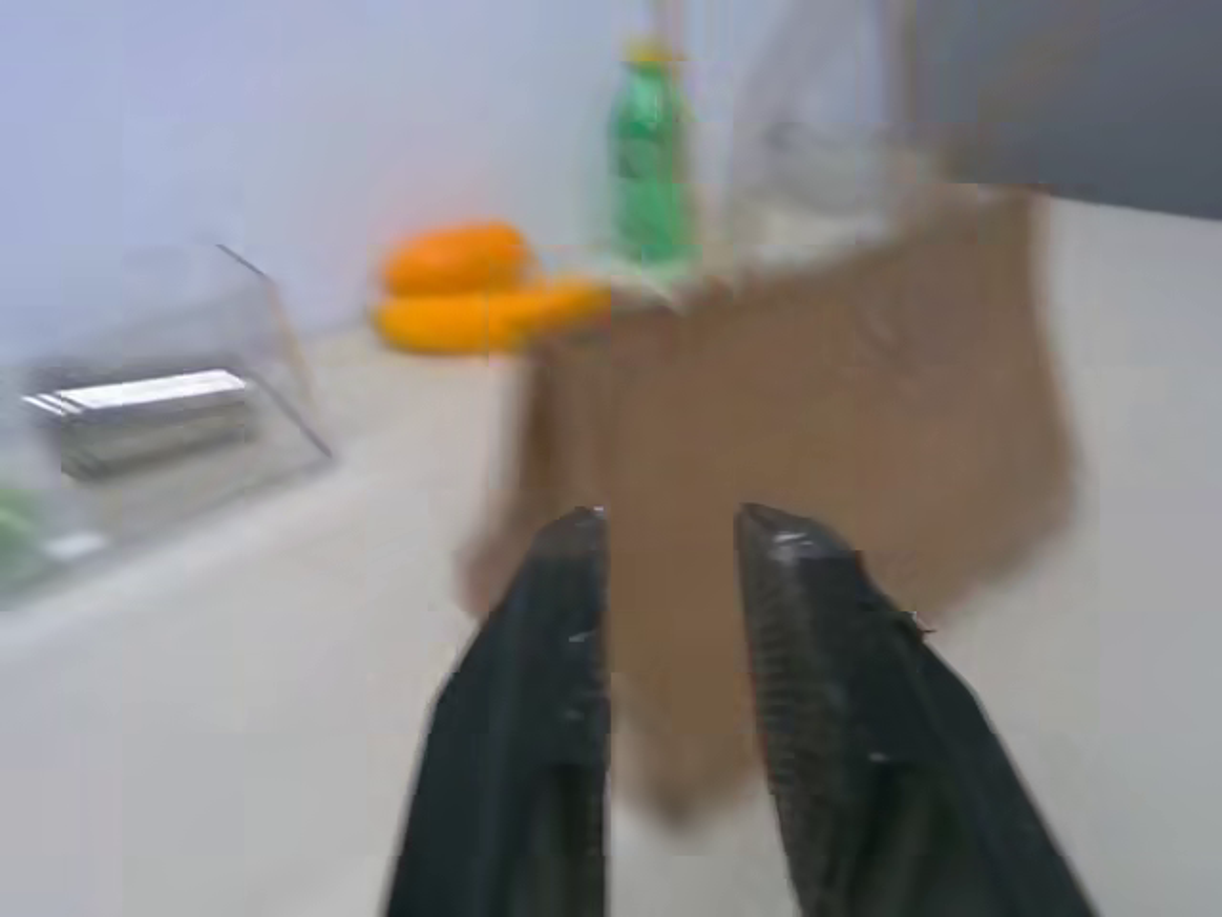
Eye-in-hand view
Edge to edge, how wide is the green bottle seen at 646,125? Roughly is fine.
Answer: ~5 centimeters
Give me a length estimate for the green bottle seen at 646,125. Roughly is fine.
Answer: ~17 centimeters
please estimate depth for the green bottle seen at 646,125
Roughly is fine.
Answer: ~58 centimeters
